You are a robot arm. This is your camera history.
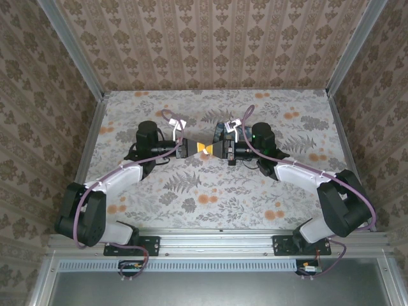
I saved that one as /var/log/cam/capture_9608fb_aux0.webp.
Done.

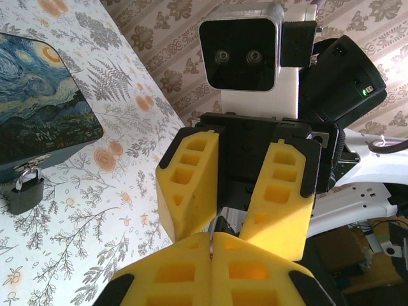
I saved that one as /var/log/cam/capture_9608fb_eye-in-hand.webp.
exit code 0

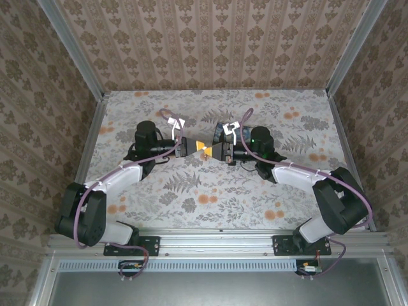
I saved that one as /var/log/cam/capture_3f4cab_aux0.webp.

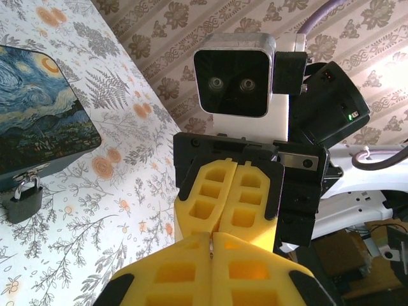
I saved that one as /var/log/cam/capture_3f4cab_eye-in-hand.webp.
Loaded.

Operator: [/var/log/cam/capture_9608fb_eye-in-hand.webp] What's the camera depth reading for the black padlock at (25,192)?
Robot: 9.3 inches
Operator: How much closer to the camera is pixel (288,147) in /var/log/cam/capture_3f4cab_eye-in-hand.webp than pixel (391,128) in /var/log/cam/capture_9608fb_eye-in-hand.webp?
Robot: 20.0 inches
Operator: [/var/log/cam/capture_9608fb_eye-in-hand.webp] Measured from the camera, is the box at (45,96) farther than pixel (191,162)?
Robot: yes
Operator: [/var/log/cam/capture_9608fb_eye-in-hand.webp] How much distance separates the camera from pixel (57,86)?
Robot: 10.6 inches
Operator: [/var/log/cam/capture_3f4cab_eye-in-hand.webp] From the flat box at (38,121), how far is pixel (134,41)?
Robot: 21.6 inches
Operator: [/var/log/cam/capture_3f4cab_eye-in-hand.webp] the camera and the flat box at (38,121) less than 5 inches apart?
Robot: no
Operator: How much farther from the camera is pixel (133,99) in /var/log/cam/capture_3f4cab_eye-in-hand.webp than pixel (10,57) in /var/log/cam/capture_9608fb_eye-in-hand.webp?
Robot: 13.3 inches
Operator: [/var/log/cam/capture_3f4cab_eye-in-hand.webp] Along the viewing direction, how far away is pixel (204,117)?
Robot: 29.7 inches
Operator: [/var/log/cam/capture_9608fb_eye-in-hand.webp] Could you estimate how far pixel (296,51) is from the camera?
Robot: 5.1 inches
